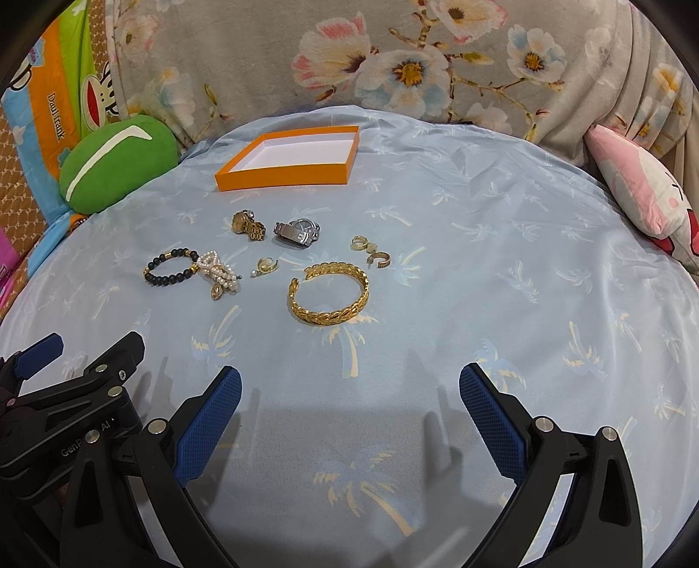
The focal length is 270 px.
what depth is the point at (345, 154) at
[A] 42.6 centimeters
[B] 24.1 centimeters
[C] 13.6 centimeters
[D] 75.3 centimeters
A
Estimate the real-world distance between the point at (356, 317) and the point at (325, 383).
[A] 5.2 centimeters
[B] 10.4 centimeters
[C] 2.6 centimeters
A
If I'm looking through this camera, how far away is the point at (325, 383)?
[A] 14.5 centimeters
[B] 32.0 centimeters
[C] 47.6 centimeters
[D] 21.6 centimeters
A
